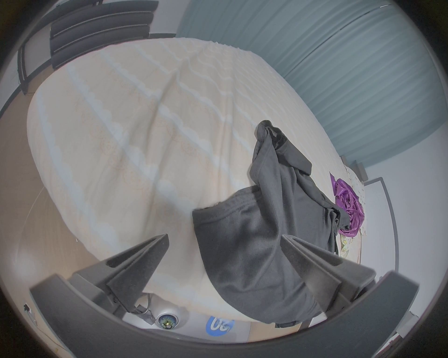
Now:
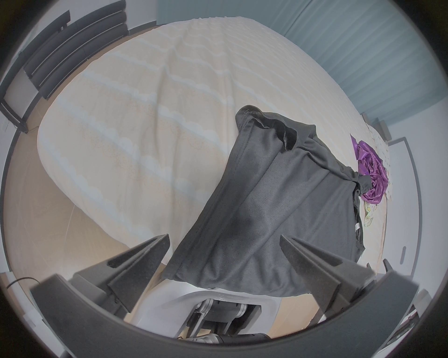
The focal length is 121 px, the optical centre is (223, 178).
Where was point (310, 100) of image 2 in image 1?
[298, 136]
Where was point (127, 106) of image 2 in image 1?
[129, 95]
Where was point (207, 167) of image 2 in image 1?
[196, 175]
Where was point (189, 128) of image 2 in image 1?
[185, 133]
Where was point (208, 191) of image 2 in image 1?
[192, 200]
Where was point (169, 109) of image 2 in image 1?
[170, 110]
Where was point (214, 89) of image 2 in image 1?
[216, 105]
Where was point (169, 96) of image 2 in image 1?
[173, 99]
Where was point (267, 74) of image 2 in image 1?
[264, 106]
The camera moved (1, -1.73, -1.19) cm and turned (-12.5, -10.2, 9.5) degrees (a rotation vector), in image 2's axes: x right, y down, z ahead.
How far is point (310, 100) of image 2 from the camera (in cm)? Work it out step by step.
Match in image 1: (298, 136)
Lens distortion: too large to triangulate
Depth ≈ 28.9 cm
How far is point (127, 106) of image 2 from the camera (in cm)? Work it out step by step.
Match in image 1: (129, 95)
Lens distortion: too large to triangulate
Depth ≈ 13.2 cm
